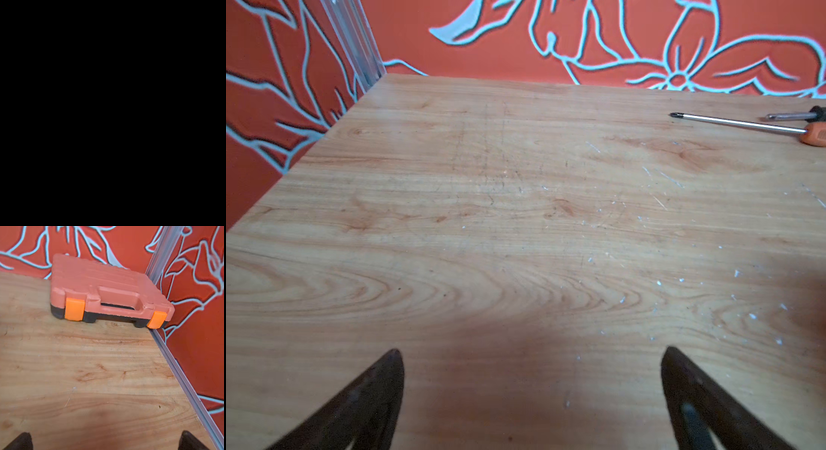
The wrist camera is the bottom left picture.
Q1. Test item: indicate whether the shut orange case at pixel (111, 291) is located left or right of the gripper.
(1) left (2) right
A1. 2

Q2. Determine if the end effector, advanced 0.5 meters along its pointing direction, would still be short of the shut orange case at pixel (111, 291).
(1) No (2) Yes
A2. 1

